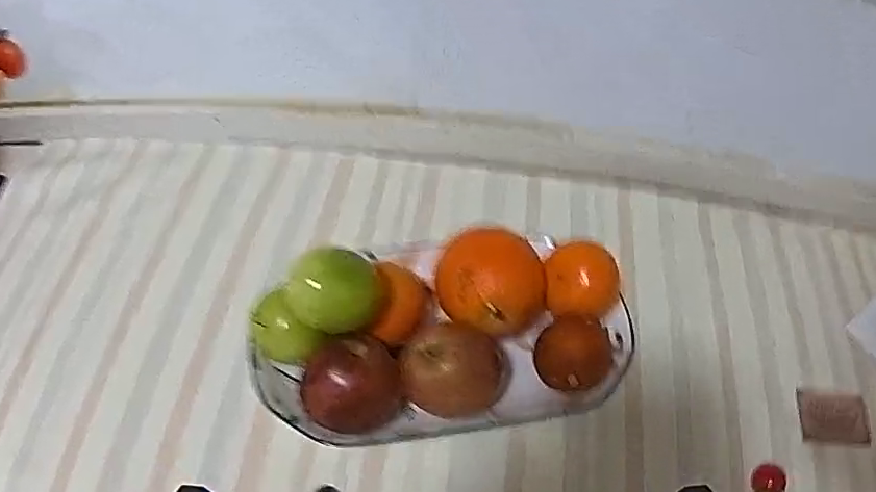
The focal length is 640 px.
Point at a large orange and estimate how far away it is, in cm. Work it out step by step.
Pixel: (491, 279)
Edges: (439, 259), (544, 299)
Span in the image = √((544 − 439)² + (299 − 259)²) = 112 px
Physical span ≈ 7.7 cm
Distance = focal length × physical span ÷ span in the image = 640 × 7.7 ÷ 112 = 44.0 cm
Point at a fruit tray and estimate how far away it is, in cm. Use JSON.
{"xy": [526, 400], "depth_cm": 44.1}
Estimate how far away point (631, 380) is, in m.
0.467
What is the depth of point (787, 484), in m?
0.419
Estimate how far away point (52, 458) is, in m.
0.405
